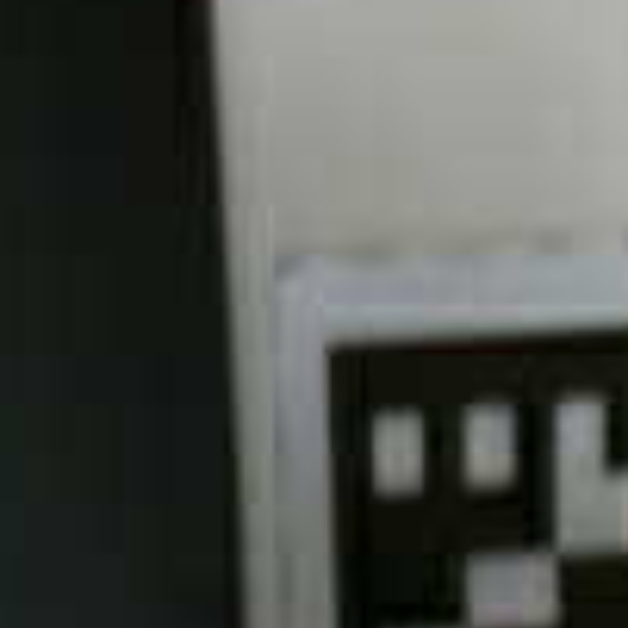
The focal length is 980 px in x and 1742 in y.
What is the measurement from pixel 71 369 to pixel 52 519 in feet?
0.068

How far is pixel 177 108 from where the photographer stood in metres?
0.210

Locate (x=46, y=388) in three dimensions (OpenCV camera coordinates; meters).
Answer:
(-0.058, 0.009, 0.223)

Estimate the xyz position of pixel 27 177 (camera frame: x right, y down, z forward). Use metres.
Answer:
(-0.059, -0.016, 0.215)

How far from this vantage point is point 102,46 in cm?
20.9

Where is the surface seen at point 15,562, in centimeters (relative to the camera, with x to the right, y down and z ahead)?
(-6.6, 3.1, 23.1)

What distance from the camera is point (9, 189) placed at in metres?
0.216

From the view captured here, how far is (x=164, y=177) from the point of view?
8.37 inches

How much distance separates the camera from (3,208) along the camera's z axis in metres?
0.217

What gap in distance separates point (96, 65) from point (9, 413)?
0.049m

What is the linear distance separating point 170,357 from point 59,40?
1.72 inches

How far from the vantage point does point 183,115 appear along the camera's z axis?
21.0 centimetres

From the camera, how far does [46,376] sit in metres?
0.223

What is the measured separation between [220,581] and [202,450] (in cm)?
1.8

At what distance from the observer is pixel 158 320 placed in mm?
218

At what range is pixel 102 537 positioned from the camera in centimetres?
22.8
